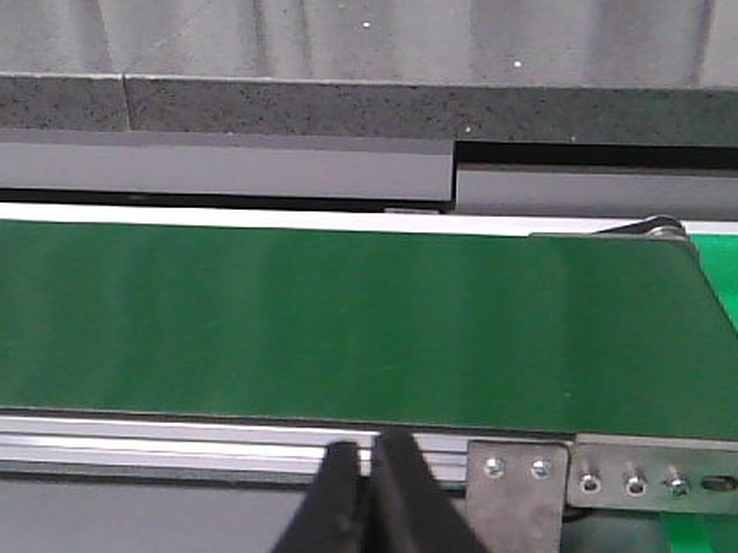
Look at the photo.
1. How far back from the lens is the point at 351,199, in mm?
613
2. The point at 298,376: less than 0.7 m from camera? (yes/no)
yes
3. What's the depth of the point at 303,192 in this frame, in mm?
611
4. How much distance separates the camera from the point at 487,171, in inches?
23.5
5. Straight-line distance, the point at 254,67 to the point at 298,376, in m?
0.322
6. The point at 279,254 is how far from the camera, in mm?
400
